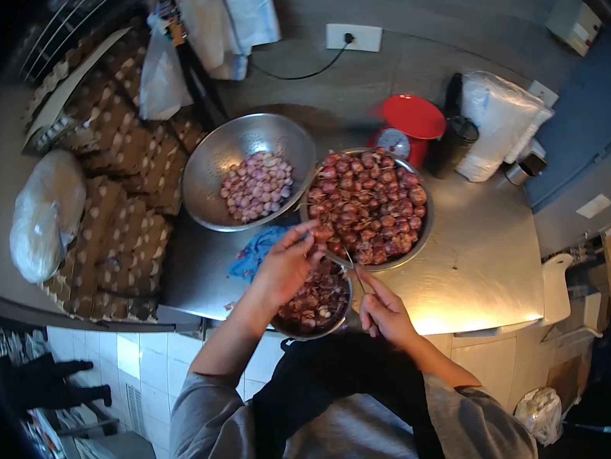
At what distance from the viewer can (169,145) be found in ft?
1.804

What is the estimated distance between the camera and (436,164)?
580 millimetres

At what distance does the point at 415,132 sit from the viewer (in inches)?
20.02

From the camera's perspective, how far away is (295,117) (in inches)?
26.74

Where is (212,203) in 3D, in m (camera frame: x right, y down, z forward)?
(-0.247, -0.068, 0.593)

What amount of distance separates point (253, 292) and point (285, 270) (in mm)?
56

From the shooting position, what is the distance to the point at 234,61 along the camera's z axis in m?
0.452

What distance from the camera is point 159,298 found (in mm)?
540

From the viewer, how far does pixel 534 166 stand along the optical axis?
0.468m

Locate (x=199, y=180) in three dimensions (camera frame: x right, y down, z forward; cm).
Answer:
(-28.2, -12.9, 57.4)

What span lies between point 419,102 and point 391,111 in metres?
0.085

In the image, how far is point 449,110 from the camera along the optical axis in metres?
0.530

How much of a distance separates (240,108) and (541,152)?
958 millimetres

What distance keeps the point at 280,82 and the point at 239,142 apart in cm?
20.3

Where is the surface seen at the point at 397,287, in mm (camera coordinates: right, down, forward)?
(226, 143, 541)

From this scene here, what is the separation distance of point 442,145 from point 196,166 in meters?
0.655

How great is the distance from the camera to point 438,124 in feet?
1.618
